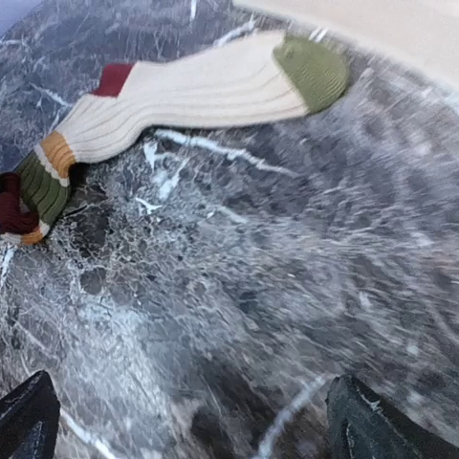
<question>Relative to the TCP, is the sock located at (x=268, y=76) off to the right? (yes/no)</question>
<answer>Yes</answer>
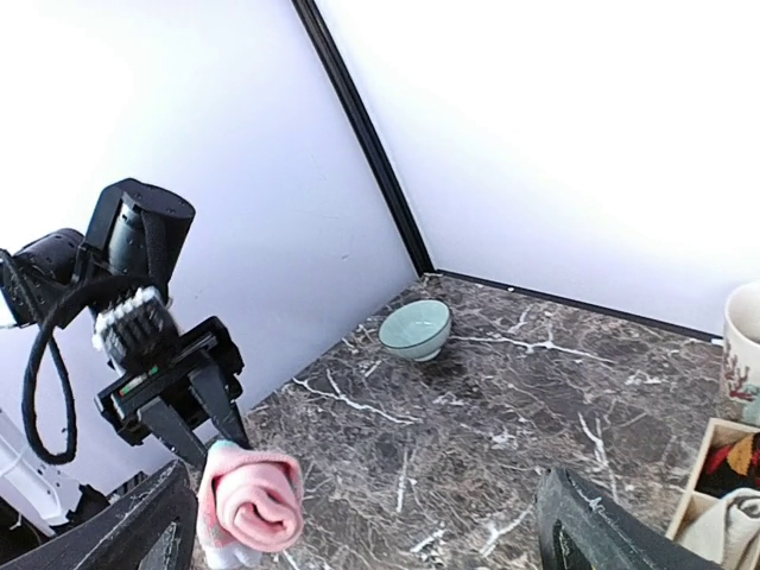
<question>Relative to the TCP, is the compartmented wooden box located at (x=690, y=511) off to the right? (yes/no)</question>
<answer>Yes</answer>
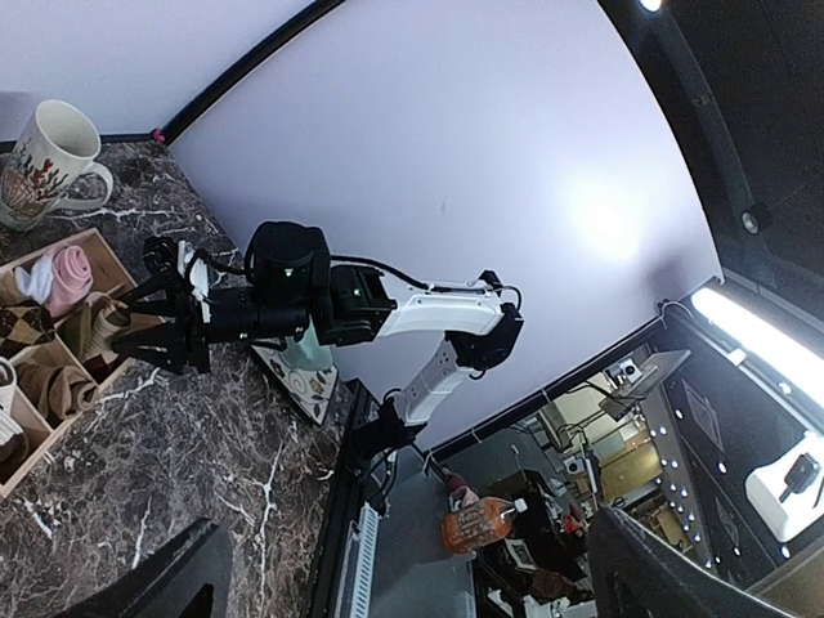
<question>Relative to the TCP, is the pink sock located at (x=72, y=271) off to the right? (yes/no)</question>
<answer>No</answer>
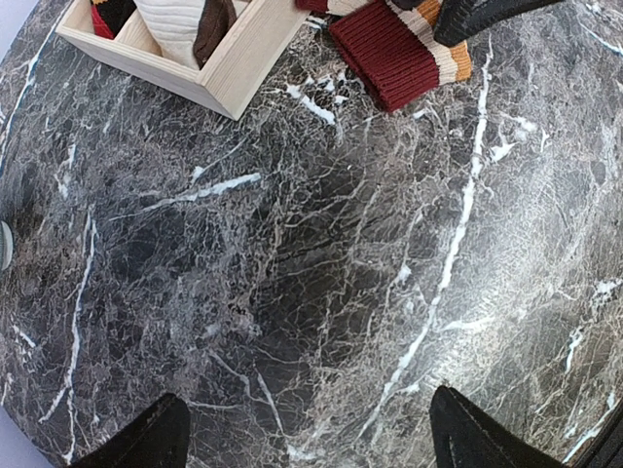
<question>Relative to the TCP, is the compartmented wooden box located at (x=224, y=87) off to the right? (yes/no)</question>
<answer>No</answer>
